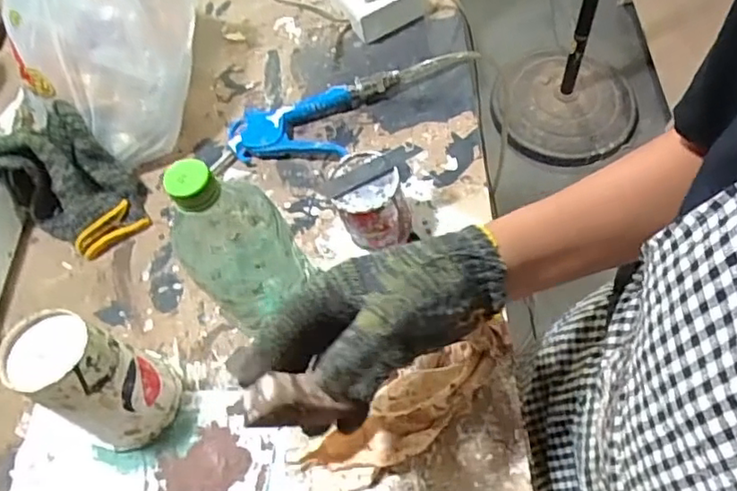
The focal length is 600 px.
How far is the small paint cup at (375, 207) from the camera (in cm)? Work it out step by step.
Opposite edges: (356, 153), (382, 249)
Actual span ≈ 9.4 cm
Span in pixels = √((382 - 356)² + (249 - 153)²) = 99 px
Depth = focal length · actual span / span in pixels = 600 · 9.4 / 99 = 57.0 cm
